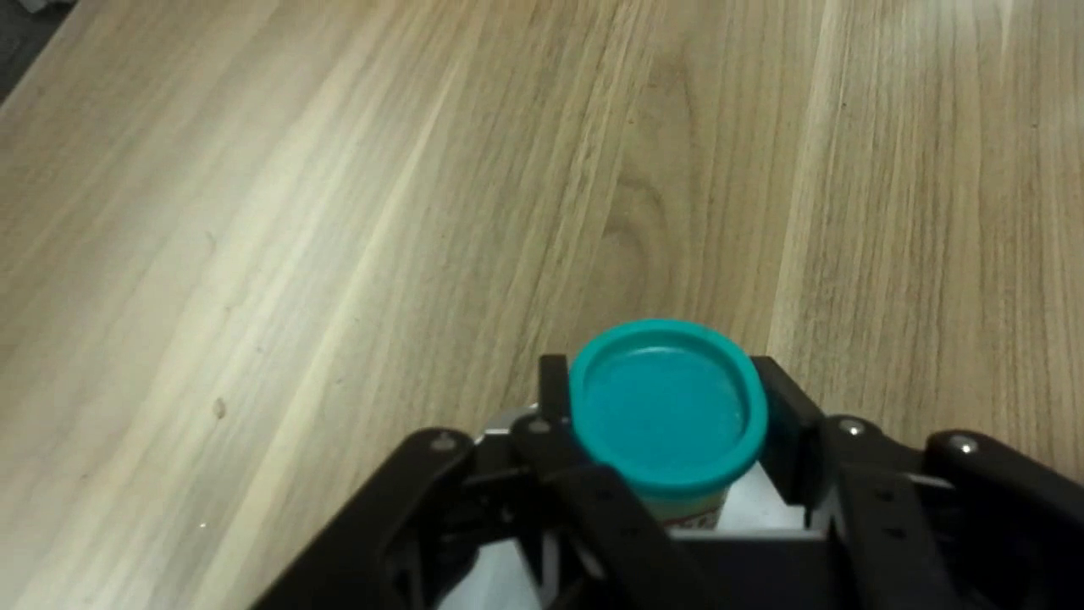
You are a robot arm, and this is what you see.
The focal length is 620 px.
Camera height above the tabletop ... 0.213 m
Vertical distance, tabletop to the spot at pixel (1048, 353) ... 0.000 m
